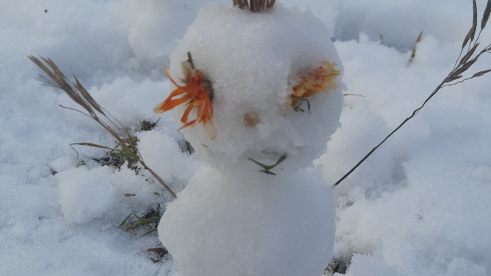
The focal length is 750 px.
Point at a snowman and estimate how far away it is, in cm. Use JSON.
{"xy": [254, 196], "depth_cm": 38.2}
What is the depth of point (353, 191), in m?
0.560
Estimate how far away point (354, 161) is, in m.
0.566
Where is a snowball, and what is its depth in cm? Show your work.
Location: (260, 86)
Edge pixels: (221, 6), (299, 168)
Apparent size = √((299 - 221)² + (168 - 6)²) = 180 px
Real size ≈ 8.5 cm
Distance from the camera = focal length × real size / apparent size = 750 × 8.5 / 180 = 35.4 cm
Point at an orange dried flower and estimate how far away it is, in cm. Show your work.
Location: (191, 99)
Edge pixels: (182, 62), (211, 139)
Apparent size = √((211 - 182)² + (139 - 62)²) = 82 px
Real size ≈ 3.8 cm
Distance from the camera = focal length × real size / apparent size = 750 × 3.8 / 82 = 34.8 cm
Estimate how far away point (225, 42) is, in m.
0.349
